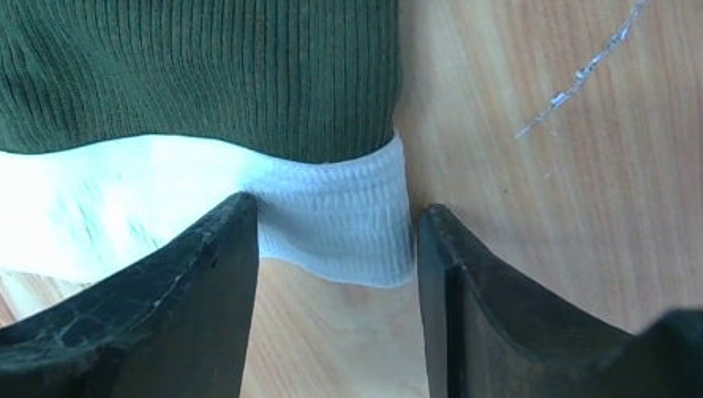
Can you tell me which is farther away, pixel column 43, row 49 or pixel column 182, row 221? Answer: Pixel column 182, row 221
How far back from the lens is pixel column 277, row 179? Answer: 144 millimetres
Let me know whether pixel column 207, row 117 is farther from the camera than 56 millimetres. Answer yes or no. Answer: Yes
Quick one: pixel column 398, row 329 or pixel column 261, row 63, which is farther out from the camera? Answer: Pixel column 398, row 329
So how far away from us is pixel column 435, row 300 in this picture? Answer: 116 millimetres
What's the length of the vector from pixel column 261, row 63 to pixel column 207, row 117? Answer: 18 millimetres
